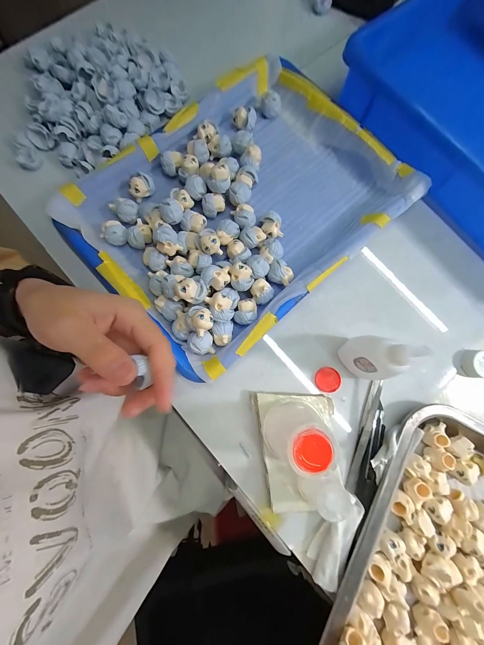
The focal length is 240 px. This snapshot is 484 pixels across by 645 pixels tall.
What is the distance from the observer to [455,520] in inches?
8.45

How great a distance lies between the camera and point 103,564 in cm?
24.6

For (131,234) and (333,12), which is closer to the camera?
(131,234)

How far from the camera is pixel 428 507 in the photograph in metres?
0.219

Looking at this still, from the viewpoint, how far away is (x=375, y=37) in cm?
26.6

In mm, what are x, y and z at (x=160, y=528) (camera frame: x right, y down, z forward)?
(-117, 298, 346)

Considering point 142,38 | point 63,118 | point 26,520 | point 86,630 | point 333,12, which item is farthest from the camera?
point 333,12

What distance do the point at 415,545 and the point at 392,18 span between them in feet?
1.758

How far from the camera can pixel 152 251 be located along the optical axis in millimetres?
246

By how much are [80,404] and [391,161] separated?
412 millimetres

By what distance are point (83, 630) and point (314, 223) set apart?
0.437 meters

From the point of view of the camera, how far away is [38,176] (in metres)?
0.282

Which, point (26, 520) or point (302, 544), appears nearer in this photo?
point (26, 520)

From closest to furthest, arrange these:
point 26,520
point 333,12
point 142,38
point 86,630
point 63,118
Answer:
point 26,520 → point 86,630 → point 63,118 → point 142,38 → point 333,12

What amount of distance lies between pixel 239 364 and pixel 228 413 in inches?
2.02

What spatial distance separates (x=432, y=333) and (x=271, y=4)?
1.956 feet

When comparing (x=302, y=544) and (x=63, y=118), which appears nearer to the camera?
(x=302, y=544)

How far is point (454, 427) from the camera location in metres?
0.238

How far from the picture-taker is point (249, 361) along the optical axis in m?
0.251

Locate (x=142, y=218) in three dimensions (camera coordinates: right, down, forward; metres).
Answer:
(-0.106, -0.111, 0.255)

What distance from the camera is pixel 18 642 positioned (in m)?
0.143

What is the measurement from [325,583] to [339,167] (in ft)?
1.408

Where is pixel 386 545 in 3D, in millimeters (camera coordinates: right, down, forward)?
(126, 195, 210)
